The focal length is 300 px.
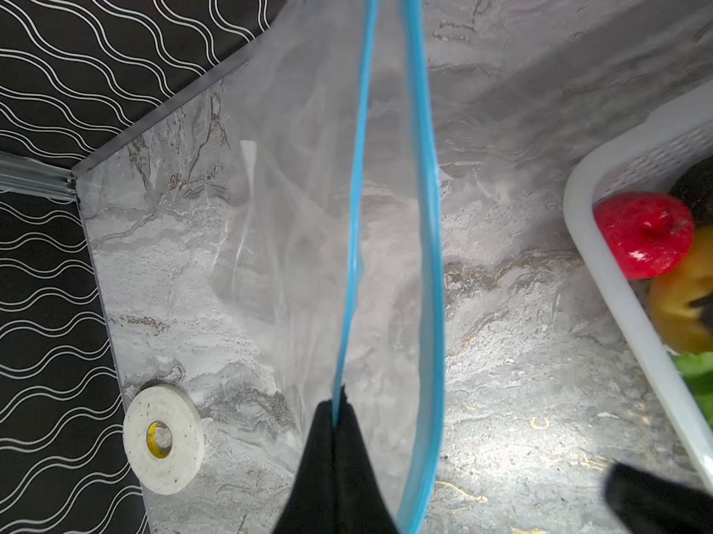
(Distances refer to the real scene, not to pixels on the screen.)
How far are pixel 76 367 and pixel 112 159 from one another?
284 millimetres

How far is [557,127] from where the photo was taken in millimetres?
278

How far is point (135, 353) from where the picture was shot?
39.1 centimetres

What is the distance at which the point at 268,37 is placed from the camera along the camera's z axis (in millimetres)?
356

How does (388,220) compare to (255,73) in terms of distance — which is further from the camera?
(255,73)

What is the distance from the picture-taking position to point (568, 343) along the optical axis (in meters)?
0.278

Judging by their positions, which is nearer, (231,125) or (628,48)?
(628,48)

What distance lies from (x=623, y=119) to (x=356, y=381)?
0.332 m

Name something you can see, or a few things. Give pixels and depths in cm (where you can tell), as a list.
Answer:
- clear zip-top bag (288, 232)
- tape roll (163, 439): 37.6 cm
- light-blue zipper (355, 208)

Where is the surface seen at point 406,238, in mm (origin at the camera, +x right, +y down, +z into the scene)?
(50, -28, 309)

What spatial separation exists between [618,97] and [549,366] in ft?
0.744

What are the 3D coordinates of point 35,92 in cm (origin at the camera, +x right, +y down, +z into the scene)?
(-39.1, -19.8, 32.9)

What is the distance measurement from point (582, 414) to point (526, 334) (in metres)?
0.073

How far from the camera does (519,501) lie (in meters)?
0.288

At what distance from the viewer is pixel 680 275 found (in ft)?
0.749

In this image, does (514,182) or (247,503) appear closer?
(514,182)

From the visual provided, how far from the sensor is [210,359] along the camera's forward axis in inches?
14.32

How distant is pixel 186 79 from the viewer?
0.392 m
